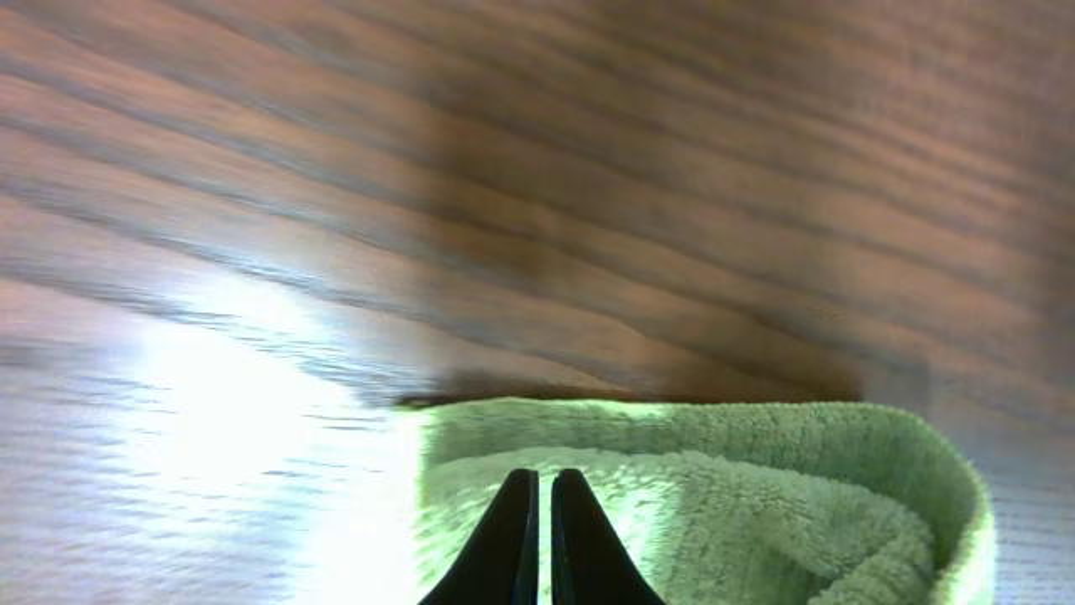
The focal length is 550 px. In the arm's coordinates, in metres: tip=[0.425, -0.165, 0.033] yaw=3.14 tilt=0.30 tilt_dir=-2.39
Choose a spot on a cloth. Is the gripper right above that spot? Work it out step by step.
Cloth: at (781, 503)
Spot straight below the gripper: (501, 401)
Offset right in the picture: about 0.073 m
Offset up in the picture: about -0.030 m
Picture right, in the arm's axes = (cos(yaw), sin(yaw)) = (cos(3.14), sin(3.14)) = (-1.000, 0.002)
Picture up, in the arm's axes = (-sin(yaw), cos(yaw)) = (-0.002, -1.000)
Move = offset right * picture right + offset up * picture up = 0.073 * (-1.000, 0.002) + (-0.030) * (-0.002, -1.000) = (-0.073, 0.030) m
Target = tip + move = (0.425, -0.165) + (-0.073, 0.030) = (0.352, -0.135) m
Distance to move = sqrt((-0.073)^2 + 0.030^2) = 0.079 m
Lined up (within 0.02 m)? 0.079 >= 0.02, so no
